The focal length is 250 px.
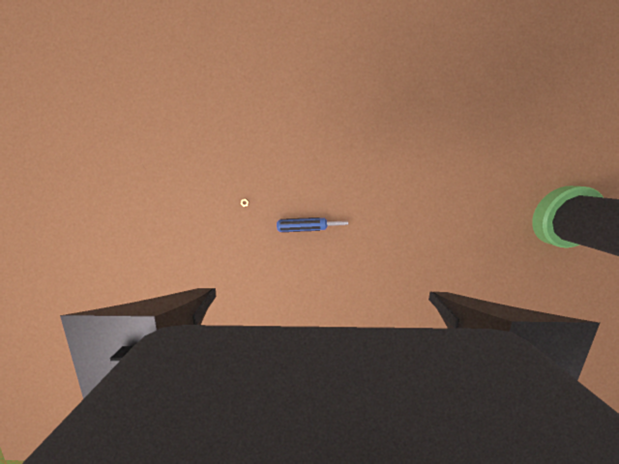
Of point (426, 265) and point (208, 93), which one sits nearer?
point (208, 93)

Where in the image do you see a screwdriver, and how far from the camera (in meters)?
(306, 224), 0.350 meters

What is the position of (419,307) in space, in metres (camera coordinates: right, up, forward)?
(0.182, -0.126, 0.407)

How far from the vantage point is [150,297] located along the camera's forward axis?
0.397 metres

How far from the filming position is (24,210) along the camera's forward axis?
36.0 cm

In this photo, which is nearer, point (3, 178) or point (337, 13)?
point (337, 13)

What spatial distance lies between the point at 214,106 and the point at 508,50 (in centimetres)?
38.8

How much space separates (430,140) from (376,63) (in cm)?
12.5

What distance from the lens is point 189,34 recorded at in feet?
1.007

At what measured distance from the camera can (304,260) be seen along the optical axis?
1.259 feet

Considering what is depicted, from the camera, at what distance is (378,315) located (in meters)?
0.410

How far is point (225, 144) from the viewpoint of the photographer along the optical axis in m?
0.340

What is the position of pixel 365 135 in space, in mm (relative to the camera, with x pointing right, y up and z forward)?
(77, 133, 339)

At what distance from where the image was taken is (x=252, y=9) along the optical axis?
301 mm

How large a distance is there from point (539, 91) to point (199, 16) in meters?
0.449

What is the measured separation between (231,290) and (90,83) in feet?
1.109

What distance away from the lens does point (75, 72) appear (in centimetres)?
31.6
